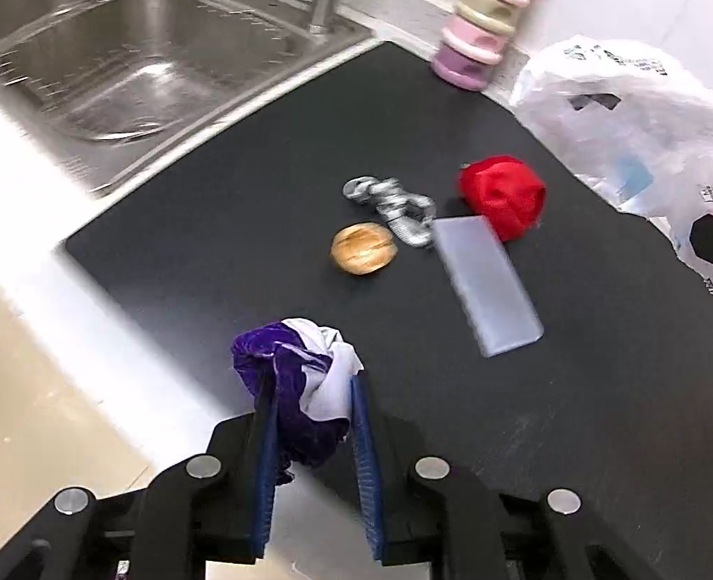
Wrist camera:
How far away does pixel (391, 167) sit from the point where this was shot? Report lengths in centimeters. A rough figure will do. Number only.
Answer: 35
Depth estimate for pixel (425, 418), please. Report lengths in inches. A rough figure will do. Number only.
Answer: 10
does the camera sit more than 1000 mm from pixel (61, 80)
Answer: nope
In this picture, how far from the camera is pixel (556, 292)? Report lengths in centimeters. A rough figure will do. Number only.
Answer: 33
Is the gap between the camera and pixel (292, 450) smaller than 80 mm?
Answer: nope
